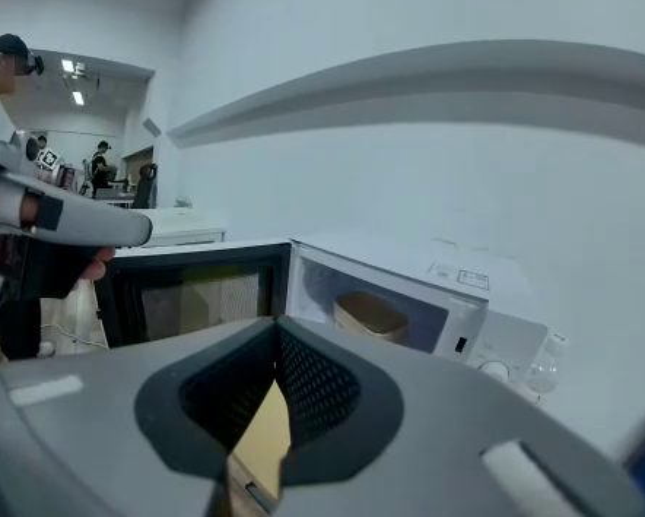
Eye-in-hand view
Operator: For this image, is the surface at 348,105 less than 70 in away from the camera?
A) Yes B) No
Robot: A
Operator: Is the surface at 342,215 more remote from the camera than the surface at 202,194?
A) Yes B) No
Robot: B
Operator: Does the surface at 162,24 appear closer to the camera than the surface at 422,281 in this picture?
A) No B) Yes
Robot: A
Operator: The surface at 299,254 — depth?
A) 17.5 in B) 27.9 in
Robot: A
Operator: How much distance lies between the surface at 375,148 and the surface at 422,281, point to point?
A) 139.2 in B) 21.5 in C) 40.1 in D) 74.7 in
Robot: B
